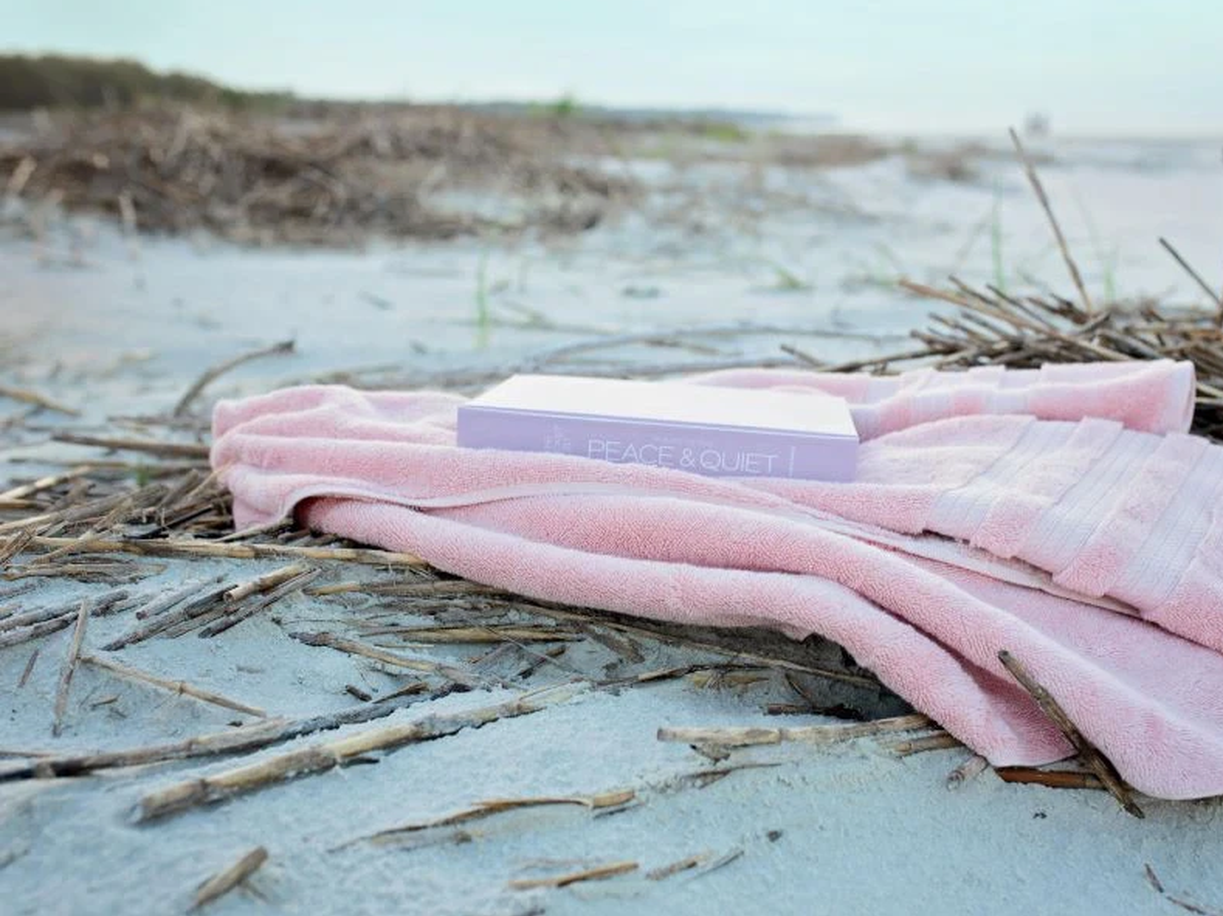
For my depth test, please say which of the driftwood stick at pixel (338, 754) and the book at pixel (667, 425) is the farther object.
The book.
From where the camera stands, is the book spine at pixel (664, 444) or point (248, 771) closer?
Point (248, 771).
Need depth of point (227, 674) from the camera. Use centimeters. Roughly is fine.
96cm.
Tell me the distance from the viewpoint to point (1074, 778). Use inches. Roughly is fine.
37in.
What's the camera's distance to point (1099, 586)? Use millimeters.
999mm.
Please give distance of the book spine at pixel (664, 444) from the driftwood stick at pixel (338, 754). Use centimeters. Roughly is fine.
32cm.
